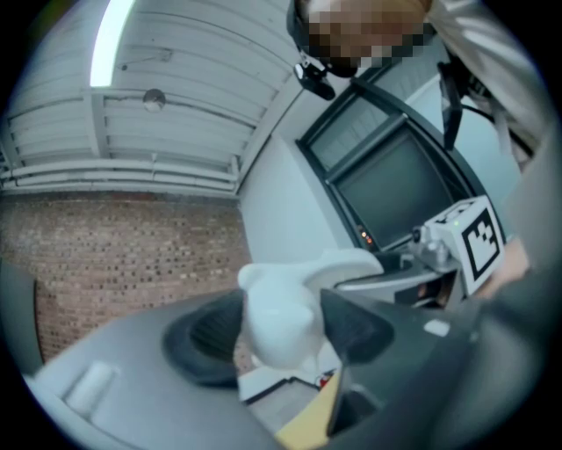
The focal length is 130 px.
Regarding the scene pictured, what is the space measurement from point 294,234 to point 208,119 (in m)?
1.51

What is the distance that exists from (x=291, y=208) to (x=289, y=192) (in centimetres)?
15.3

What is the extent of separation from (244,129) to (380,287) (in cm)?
183.7

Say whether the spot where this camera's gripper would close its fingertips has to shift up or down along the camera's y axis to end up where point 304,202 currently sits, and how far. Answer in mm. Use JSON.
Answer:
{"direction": "up", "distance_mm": 236}

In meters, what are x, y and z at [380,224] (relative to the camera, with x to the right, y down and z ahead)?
(0.860, -0.013, 1.028)

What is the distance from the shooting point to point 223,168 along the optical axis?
173.1cm

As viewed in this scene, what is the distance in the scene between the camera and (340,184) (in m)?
1.22

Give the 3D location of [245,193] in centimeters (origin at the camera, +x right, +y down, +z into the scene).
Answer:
(-54.1, -45.6, 181.2)

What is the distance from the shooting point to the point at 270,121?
120.6cm

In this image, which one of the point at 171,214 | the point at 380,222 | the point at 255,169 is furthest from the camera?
the point at 255,169

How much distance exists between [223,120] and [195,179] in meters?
0.74

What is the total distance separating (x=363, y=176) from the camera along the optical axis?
108.2cm

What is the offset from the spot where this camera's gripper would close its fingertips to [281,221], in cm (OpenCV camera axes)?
(-2.9, -9.1, 110.8)

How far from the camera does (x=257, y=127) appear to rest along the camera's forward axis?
4.462ft

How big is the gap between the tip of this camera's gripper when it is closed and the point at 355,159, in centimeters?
124.8

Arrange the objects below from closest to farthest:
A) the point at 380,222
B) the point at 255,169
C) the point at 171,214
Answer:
1. the point at 380,222
2. the point at 171,214
3. the point at 255,169

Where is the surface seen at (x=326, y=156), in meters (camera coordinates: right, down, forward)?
(0.505, -0.822, 1.435)

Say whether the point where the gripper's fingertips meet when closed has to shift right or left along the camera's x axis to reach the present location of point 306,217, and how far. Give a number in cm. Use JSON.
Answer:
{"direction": "right", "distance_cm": 16.3}

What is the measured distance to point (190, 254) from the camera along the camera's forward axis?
4.007ft

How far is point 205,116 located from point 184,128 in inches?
10.40

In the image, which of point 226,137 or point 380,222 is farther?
point 226,137

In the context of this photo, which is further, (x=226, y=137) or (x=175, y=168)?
(x=226, y=137)

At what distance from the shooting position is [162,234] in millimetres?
1121

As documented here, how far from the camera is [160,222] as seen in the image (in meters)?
1.14

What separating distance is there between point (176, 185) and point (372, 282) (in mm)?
1821

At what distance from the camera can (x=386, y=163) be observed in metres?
0.92

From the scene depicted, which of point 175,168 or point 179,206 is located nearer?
point 175,168
